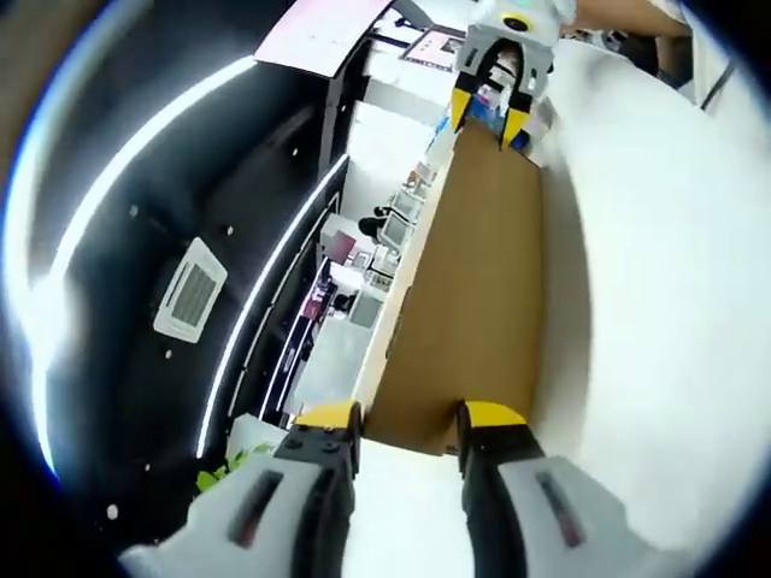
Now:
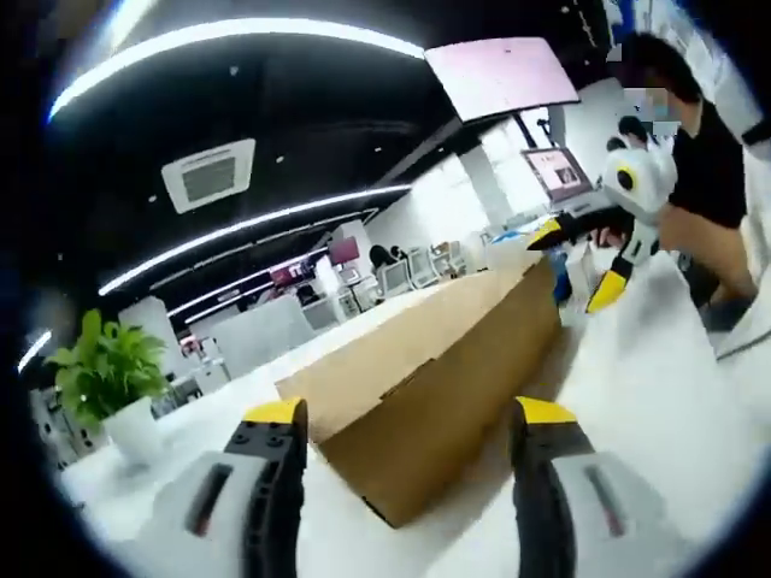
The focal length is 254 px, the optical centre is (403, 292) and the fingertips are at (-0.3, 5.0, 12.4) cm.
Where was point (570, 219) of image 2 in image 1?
[468, 78]
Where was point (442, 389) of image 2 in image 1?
[450, 312]
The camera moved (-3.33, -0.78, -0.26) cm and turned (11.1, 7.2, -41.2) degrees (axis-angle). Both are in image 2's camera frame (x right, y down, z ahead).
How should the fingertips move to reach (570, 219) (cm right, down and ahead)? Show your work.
Match in image 1: (468, 78)
Lens distortion: too large to triangulate
Depth by eye ≈ 22.9 cm
Right of the camera ≈ 18.5 cm
Down from the camera ≈ -8.1 cm
Offset = (right, down, depth) − fingertips = (18.5, -8.1, 22.9) − (-0.3, 5.0, 12.4) = (18.8, -13.1, 10.5) cm
Between the fingers? no
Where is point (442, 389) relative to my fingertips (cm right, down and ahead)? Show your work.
Match in image 1: (450, 312)
Lens distortion: small
Without the rotation = (450, 312) rotated by (-11.1, -7.2, 41.2) degrees = (379, 374)
Shift in x = 379 − 442 = -63 px
Pixels from centre = 379 − 403 = -24 px
Depth = (focal length × move right − pixels from centre × move ahead) ÷ shift = (254 × (-3.33) − (-24) × (-0.26)) ÷ (-63) = (-845.82 − 6.24) ÷ (-63) = -852.06 ÷ (-63) = 13.5 cm
Right of the camera ≈ 2.2 cm
Down from the camera ≈ 5.5 cm
Offset = (right, down, depth) − fingertips = (2.2, 5.5, 13.5) − (-0.3, 5.0, 12.4) = (2.5, 0.5, 1.1) cm
Between the fingers? maybe
